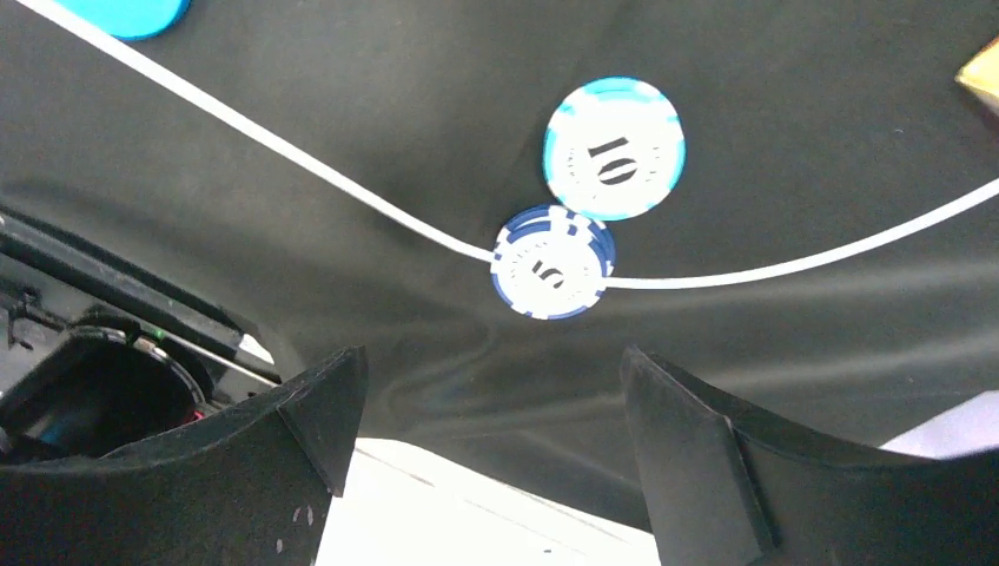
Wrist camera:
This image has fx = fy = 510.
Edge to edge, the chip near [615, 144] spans 1.6 inches.
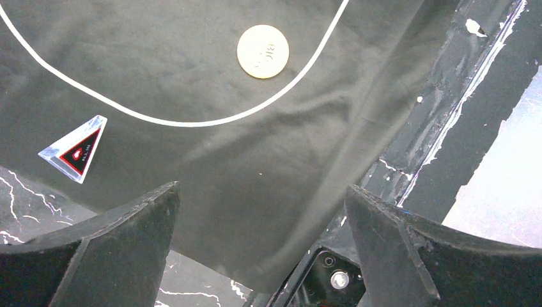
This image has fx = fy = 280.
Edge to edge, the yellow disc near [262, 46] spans 2.0 inches.
